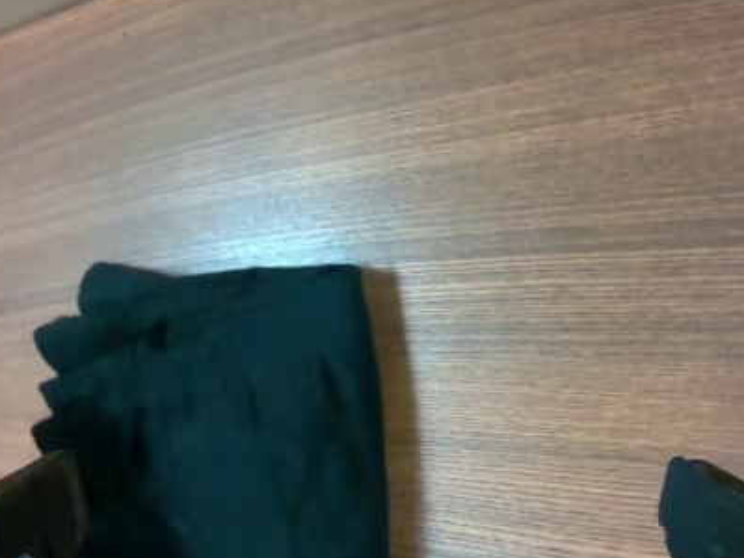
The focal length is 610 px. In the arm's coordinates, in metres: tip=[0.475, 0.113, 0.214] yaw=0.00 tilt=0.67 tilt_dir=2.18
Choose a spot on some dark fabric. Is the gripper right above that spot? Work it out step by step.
Dark fabric: pixel (211, 395)
Where the gripper would land: (573, 378)
Offset right in the picture ≈ -0.225 m
Offset up in the picture ≈ -0.020 m
Picture right, in the arm's axes = (cos(yaw), sin(yaw)) = (cos(0.00), sin(0.00)) = (1.000, 0.000)
Picture up, in the arm's axes = (-sin(yaw), cos(yaw)) = (0.000, 1.000)
Move = offset right × picture right + offset up × picture up = -0.225 × (1.000, 0.000) + (-0.020) × (0.000, 1.000) = (-0.225, -0.020) m
Target = tip + move = (0.475, 0.113) + (-0.225, -0.020) = (0.250, 0.093) m
Distance to move = √((-0.225)² + (-0.020)²) = 0.226 m
Lined up (within 0.02 m)? 0.226 ≥ 0.02, so no
